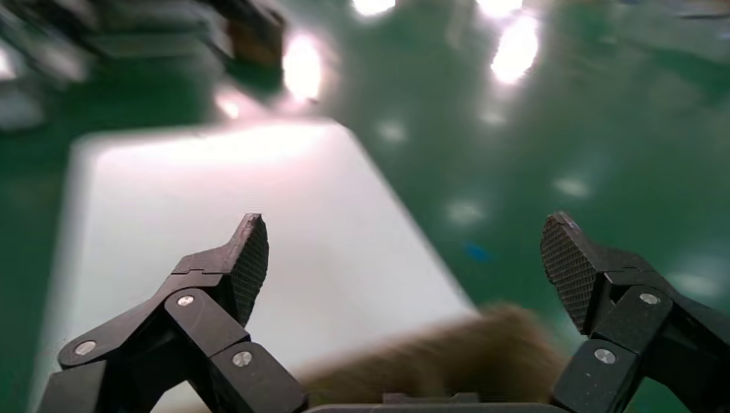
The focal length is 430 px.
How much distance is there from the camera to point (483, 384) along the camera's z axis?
1.200ft

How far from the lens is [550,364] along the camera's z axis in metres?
0.318

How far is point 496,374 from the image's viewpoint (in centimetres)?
35.7

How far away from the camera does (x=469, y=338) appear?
0.342 meters

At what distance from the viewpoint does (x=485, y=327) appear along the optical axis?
34.6 centimetres
